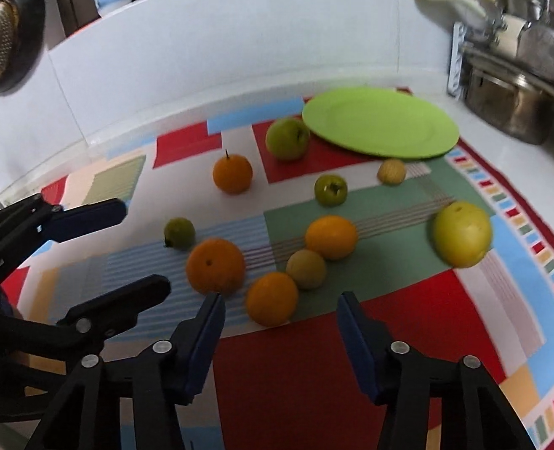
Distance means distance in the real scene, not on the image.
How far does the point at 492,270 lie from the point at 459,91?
43.6 centimetres

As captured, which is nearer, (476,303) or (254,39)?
(476,303)

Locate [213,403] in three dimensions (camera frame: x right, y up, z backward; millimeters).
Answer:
(-40, -111, -130)

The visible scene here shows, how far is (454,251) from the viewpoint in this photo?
0.150 metres

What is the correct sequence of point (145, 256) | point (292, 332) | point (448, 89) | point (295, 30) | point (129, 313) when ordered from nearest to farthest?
point (129, 313), point (292, 332), point (145, 256), point (295, 30), point (448, 89)

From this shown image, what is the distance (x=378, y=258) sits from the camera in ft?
0.609

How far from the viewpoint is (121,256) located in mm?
225

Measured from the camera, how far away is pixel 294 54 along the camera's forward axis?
1.141ft

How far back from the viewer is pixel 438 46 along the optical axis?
34.6 cm

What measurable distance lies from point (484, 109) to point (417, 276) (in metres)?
0.381

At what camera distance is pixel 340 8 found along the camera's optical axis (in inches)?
11.60

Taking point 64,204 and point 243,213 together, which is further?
point 64,204

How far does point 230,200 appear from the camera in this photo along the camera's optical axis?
25.6 cm

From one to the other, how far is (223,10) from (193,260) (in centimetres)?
35.4

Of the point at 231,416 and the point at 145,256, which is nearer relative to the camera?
the point at 231,416

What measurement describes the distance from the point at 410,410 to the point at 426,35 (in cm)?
55.6

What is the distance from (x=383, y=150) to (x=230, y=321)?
0.748 feet

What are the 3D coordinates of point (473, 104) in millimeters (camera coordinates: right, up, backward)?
(362, 225, -338)

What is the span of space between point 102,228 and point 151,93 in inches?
12.13

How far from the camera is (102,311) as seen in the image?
0.297 feet

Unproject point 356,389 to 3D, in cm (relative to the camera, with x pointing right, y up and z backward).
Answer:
(4.7, -9.7, -12.5)

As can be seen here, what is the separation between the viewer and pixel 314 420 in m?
0.117

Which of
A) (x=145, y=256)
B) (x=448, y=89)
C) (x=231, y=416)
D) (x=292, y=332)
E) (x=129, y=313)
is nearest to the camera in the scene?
(x=129, y=313)
